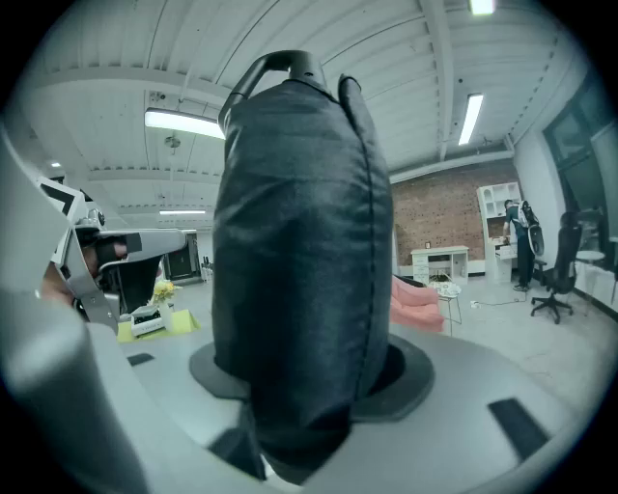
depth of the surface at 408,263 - 3.108 metres
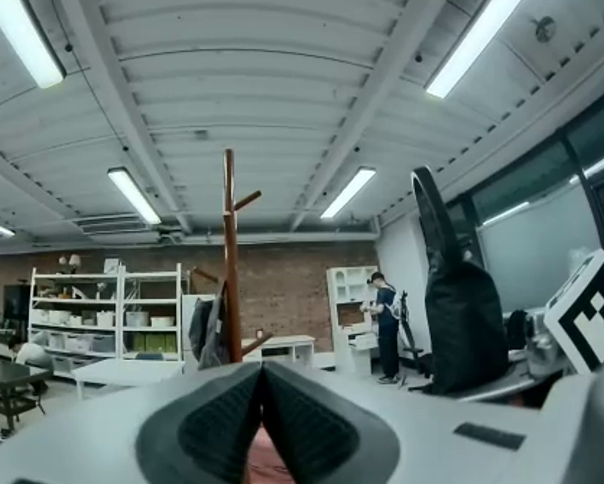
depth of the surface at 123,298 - 2.428 metres
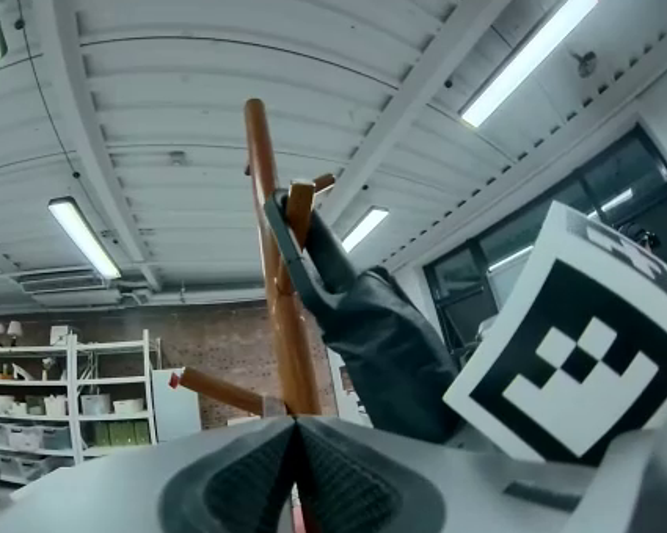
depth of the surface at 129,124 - 1.019 metres
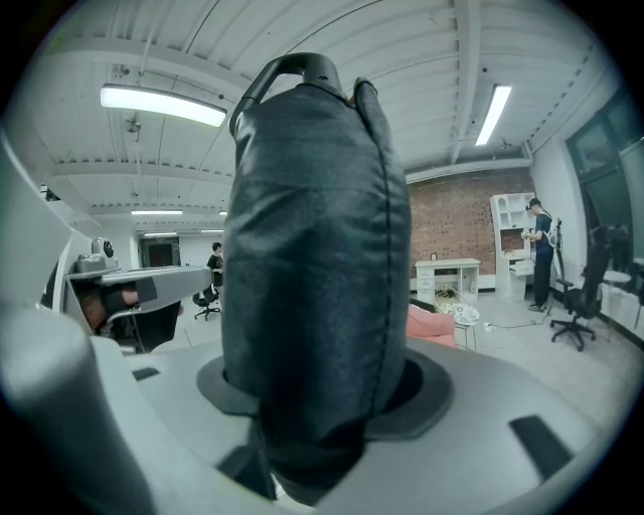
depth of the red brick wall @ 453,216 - 2.449 metres
